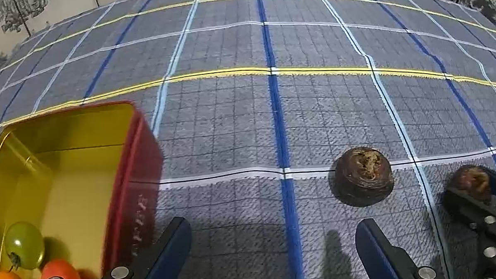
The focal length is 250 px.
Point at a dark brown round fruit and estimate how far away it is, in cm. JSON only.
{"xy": [361, 181], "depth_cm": 14.2}
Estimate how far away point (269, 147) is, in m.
0.183
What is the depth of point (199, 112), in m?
0.205
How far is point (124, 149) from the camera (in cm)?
12.2
